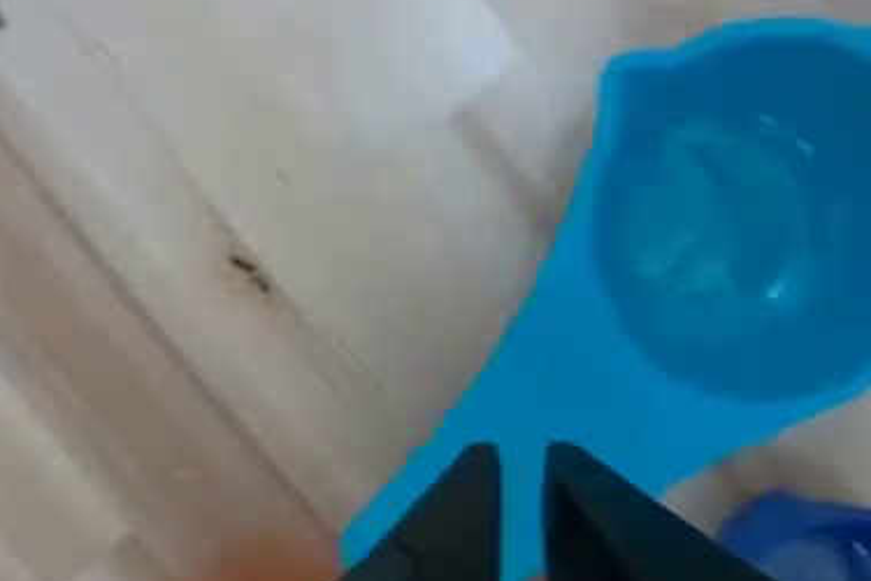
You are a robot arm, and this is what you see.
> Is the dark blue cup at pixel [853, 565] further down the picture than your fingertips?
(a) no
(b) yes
b
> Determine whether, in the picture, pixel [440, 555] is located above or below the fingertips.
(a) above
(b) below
b
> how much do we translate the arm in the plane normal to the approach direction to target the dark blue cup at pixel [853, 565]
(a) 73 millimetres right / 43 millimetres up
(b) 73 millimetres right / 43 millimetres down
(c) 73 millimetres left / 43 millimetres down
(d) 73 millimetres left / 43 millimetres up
b
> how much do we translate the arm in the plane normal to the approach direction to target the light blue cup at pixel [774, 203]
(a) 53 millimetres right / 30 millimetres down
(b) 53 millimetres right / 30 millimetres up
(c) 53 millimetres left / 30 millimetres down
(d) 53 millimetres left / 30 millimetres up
b
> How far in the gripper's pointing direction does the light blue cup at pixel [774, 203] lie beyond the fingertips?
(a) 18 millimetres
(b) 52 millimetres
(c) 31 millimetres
b
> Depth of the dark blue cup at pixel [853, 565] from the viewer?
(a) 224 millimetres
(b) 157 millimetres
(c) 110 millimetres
b
